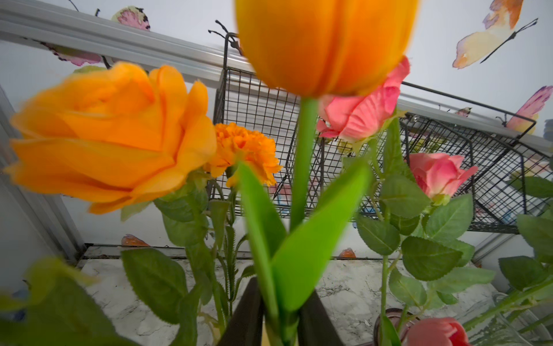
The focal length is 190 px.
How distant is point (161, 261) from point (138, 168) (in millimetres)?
78

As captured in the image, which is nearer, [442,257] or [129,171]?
[129,171]

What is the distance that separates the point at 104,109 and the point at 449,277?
0.311 meters

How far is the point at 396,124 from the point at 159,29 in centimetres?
28.1

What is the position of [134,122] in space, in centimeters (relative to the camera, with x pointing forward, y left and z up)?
(7.2, 5.4, 1.9)

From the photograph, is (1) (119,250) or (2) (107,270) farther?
(1) (119,250)

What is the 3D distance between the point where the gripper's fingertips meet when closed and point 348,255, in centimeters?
53.7

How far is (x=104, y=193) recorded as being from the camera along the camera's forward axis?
7.2 cm

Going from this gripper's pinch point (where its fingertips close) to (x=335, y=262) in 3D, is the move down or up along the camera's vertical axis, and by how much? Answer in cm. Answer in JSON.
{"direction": "down", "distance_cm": 17.1}

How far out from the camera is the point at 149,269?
0.116 meters

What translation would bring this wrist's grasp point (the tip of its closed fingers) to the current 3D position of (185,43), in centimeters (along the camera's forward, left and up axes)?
(14.5, 11.6, 20.5)

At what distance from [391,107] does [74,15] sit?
1.085ft

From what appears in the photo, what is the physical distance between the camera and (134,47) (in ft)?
0.741

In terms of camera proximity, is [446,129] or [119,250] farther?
[119,250]

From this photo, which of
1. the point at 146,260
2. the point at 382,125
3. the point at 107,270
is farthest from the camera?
the point at 107,270

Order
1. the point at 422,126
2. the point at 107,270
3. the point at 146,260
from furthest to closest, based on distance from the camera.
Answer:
the point at 107,270 → the point at 422,126 → the point at 146,260

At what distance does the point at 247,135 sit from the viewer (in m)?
0.150

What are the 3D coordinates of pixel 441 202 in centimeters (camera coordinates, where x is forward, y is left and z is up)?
(21.9, -18.4, -2.8)

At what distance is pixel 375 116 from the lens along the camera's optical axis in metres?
0.145

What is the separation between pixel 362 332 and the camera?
16.43 inches

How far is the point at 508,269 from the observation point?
226 mm

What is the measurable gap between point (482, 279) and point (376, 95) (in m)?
0.217

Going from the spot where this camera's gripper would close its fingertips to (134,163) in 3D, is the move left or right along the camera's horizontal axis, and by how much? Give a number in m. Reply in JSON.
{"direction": "left", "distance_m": 0.054}

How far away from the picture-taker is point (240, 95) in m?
0.278

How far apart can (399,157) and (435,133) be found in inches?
11.29

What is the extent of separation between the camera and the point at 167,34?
0.238 m

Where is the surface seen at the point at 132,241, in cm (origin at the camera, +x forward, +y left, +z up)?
(42.5, 32.2, -13.3)
